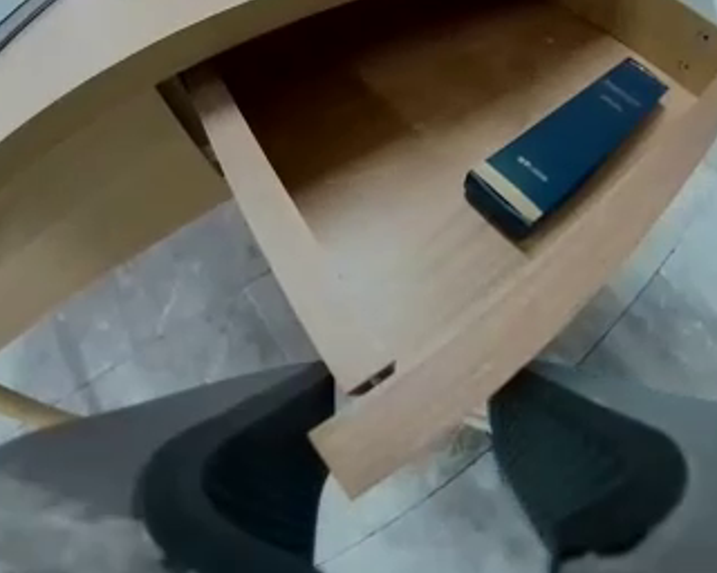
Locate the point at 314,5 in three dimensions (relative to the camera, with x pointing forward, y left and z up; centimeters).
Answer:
(10.1, 2.1, 10.6)

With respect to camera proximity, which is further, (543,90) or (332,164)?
(543,90)

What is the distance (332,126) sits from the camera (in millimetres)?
148

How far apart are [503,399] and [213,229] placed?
583mm

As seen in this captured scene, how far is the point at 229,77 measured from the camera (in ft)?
0.536

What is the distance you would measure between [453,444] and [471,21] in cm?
47.8

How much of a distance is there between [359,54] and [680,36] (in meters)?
0.260

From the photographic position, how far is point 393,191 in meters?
0.141

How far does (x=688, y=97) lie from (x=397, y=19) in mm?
247

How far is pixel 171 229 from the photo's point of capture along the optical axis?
21.4 centimetres

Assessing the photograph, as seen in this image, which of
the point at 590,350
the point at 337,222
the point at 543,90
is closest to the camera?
the point at 337,222

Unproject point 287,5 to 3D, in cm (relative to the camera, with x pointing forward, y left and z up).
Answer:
(9.7, 3.0, 10.1)

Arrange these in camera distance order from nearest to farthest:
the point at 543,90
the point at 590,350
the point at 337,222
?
1. the point at 337,222
2. the point at 543,90
3. the point at 590,350

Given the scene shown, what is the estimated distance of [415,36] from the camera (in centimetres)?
16.2

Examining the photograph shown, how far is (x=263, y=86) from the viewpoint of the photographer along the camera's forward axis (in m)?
0.159

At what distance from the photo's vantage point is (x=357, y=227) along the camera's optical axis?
141 millimetres

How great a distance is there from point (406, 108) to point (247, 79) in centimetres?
9.2

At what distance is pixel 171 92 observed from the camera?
0.138 meters

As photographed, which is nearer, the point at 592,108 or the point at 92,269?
the point at 592,108

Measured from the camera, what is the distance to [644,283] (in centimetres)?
45.9

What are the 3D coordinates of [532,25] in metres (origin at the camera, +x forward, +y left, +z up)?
(0.174, -0.124, 0.183)

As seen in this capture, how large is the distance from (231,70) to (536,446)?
0.717 ft

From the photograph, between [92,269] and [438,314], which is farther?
[92,269]
